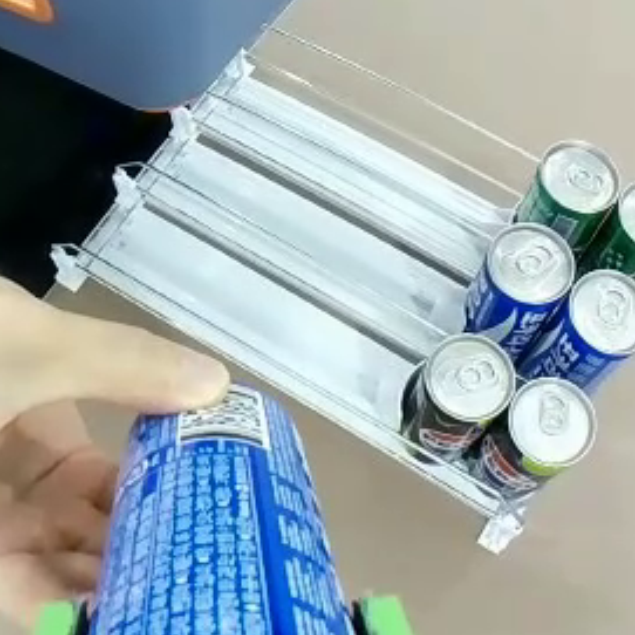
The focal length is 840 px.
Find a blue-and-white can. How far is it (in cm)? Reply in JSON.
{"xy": [521, 284], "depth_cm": 45.7}
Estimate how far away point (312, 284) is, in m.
0.612
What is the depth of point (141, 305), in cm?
61.8
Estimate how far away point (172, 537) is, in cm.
14.1
